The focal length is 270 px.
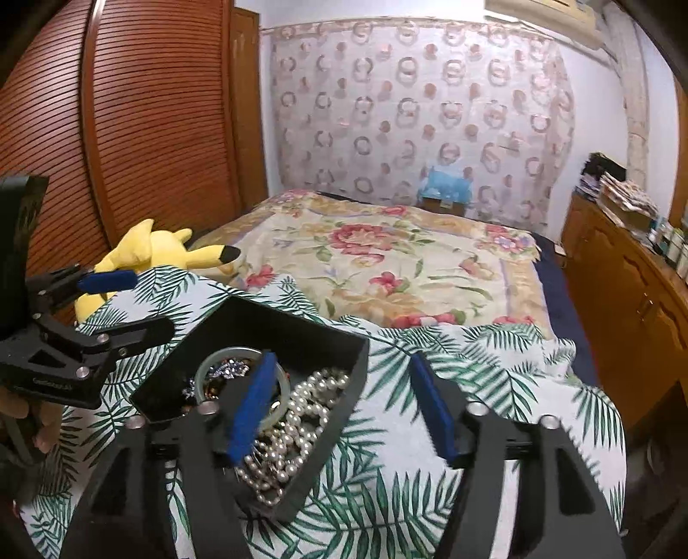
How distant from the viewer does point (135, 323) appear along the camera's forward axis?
113 mm

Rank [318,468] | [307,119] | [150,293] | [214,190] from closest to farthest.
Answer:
[318,468]
[150,293]
[214,190]
[307,119]

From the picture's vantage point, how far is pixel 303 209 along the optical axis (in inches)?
49.90

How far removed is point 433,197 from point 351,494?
6.158 feet

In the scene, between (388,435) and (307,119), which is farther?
(307,119)

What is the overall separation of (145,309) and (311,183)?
6.728ft

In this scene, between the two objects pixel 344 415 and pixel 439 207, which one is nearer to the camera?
pixel 344 415

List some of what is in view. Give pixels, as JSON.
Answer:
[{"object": "slatted wooden wardrobe", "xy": [129, 129]}, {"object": "bangle", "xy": [224, 359]}]

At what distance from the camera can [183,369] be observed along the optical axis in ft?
0.575

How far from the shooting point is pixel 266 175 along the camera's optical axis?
216.8 cm

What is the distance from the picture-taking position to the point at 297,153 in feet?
6.521

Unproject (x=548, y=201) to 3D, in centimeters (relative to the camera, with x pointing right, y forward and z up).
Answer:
(149.7, 141.1, 64.1)

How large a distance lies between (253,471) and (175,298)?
259 mm

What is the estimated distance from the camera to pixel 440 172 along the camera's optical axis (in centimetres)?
169.3

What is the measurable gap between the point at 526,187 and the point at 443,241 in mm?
1115

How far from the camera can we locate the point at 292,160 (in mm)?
2043

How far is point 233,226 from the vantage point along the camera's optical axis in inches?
41.66

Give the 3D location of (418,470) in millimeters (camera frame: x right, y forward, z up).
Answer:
(52, 147, -125)
